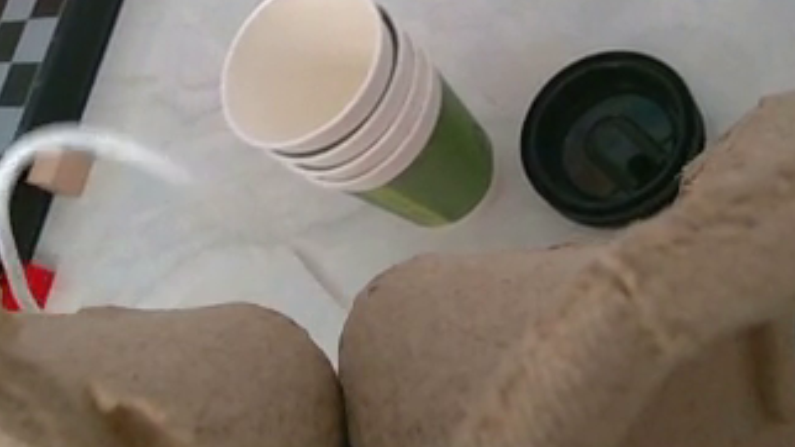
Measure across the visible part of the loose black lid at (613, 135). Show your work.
Actual size ≈ 8.8 cm
Opposite edges: (560, 210), (663, 66)
Apparent size = √((663 − 560)² + (210 − 66)²) = 177 px
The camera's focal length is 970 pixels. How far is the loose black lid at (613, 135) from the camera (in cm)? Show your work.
Depth = focal length × actual size / apparent size = 970 × 8.8 / 177 = 48.2 cm
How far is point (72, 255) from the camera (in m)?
0.716
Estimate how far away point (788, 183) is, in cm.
6.2
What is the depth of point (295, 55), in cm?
46.9
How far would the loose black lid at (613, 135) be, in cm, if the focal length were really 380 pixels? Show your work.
Depth = focal length × actual size / apparent size = 380 × 8.8 / 177 = 18.9 cm
